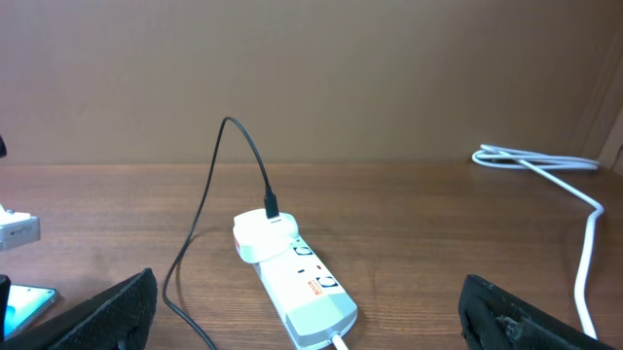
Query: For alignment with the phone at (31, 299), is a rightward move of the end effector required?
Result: no
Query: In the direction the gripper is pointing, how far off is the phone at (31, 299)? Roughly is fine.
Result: About 0.16 meters, forward only.
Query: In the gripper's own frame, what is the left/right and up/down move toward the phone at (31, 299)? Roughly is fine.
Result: Shift 0.28 meters to the left and 0.18 meters down.
